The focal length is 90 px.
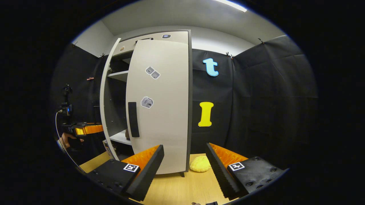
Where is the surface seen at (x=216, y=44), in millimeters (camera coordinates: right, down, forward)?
(516, -1050, 1045)

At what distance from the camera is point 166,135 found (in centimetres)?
36.8

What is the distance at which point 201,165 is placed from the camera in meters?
0.52

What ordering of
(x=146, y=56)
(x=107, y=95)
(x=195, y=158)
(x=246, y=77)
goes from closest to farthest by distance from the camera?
(x=146, y=56) → (x=107, y=95) → (x=195, y=158) → (x=246, y=77)

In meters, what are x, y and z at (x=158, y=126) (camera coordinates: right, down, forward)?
(-0.101, 0.102, 0.358)

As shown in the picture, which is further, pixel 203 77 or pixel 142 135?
pixel 203 77

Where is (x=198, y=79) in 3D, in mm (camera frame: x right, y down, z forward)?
(173, -318, 993)

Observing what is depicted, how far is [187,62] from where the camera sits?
1.245 ft

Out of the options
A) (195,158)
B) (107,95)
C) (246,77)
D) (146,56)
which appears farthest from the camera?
(246,77)

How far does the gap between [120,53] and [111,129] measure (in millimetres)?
568

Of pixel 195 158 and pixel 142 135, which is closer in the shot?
pixel 142 135

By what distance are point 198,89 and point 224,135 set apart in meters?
0.74

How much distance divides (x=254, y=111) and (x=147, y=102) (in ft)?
3.18

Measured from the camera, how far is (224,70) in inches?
39.99

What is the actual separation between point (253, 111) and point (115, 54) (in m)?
1.33

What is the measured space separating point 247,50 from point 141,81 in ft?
4.04

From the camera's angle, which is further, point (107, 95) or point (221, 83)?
point (221, 83)

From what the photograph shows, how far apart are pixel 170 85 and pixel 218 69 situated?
0.92 metres

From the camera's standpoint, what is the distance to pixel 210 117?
3.336ft

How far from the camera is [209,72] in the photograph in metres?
1.00

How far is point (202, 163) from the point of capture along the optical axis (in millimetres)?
538

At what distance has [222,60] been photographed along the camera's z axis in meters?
1.02

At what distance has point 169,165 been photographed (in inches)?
15.37
